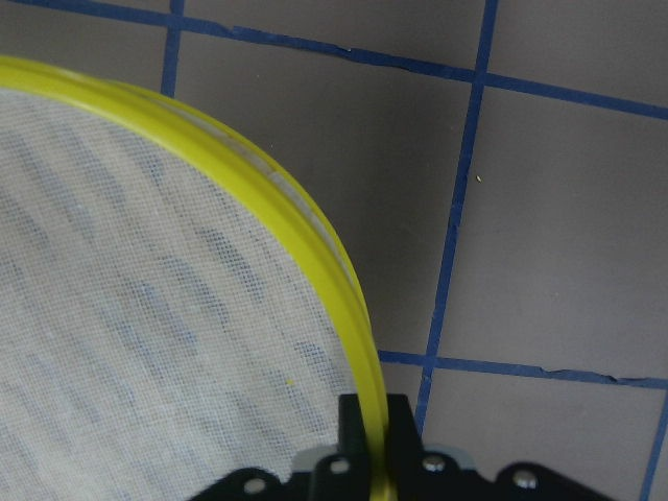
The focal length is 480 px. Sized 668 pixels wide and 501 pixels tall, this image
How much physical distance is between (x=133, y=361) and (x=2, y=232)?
6.2 centimetres

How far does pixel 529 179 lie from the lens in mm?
403

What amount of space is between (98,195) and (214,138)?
6.1cm

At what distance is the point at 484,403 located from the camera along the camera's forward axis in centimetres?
43.0

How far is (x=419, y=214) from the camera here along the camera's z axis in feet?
1.303

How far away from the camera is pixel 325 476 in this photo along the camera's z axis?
0.111 m

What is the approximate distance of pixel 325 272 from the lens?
0.124 metres

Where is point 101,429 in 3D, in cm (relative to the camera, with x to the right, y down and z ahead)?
(-8.7, 6.6, 17.9)

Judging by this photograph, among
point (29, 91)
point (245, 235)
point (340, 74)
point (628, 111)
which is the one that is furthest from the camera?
point (628, 111)

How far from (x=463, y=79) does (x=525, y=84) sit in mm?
52

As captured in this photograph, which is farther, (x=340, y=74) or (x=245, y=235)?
(x=340, y=74)

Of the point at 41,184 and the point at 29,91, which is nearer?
the point at 29,91

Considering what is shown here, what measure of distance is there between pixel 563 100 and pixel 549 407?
0.880 feet

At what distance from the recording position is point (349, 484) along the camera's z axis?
0.352ft

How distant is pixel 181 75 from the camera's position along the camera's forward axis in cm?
36.1

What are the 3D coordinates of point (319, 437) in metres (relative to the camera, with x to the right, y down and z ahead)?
(-0.005, 0.063, 0.163)

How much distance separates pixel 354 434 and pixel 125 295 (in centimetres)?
9.1

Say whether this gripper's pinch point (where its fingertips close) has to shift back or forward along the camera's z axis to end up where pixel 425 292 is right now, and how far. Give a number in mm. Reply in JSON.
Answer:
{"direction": "forward", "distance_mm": 247}

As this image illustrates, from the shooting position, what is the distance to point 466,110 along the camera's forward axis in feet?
1.274

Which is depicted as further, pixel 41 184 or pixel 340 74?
pixel 340 74

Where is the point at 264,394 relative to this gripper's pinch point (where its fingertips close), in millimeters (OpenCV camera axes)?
(-37, -9, 7)

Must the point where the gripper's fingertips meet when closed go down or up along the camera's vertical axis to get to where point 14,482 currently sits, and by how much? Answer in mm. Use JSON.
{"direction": "down", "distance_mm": 30}

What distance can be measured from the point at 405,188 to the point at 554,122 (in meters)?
0.136

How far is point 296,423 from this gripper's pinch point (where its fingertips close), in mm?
26

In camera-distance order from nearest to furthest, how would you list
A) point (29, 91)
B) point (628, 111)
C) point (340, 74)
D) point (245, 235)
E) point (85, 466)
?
point (29, 91), point (245, 235), point (85, 466), point (340, 74), point (628, 111)

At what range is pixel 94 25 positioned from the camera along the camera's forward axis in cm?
34.9

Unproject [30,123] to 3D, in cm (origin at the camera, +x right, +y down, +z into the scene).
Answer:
(-9.4, -4.0, 14.8)
